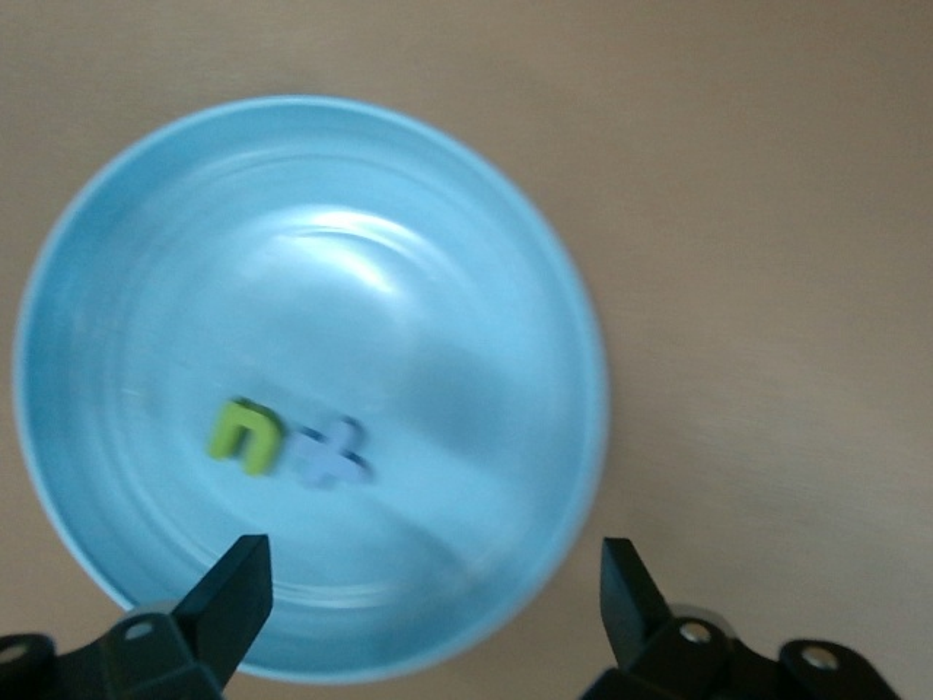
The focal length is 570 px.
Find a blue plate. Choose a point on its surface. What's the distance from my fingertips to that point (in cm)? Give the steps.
Where the fingertips would meet: pixel (435, 570), depth ≈ 16.4 cm
Blue plate: pixel (306, 328), depth ≈ 20.6 cm
Forward = object depth − fingertip depth = 20.6 − 16.4 = 4.2 cm
Right of the fingertips ≈ -5.0 cm
Down from the fingertips ≈ -7.2 cm
Distance = √(forward² + right² + down²) = √(4.2² + (-5.0)² + (-7.2)²) = 9.7 cm
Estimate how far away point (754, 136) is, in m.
0.198
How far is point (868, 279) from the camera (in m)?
0.202
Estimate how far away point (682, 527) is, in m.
0.216
